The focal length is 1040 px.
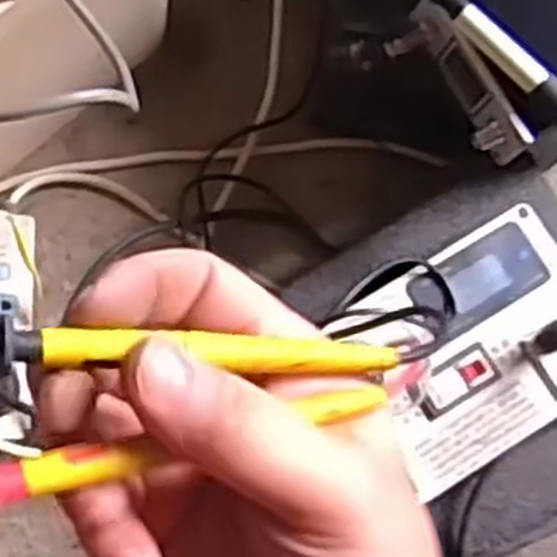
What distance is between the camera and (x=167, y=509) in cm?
28.1

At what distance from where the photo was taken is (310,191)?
29.60 inches

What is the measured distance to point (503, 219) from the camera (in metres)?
0.67

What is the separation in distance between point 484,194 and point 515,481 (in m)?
0.18

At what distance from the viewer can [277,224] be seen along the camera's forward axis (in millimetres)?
729

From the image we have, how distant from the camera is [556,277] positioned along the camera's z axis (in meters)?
0.66

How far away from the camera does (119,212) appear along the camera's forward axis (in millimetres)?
732

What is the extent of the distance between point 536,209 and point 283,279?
169 mm

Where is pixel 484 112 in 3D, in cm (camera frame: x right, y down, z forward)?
(11.6, -9.6, 61.7)

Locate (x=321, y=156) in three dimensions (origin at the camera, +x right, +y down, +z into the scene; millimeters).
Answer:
(29, -87, 743)

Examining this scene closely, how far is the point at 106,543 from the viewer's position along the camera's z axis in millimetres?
254

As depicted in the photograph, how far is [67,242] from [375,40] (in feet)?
0.82

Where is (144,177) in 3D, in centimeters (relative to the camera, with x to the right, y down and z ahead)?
(-9.7, -7.3, 74.5)

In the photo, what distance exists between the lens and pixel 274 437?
0.812 feet

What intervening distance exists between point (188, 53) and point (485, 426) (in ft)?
1.10

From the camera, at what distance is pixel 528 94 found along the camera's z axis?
1.915 ft

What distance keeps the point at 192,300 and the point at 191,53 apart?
1.668ft
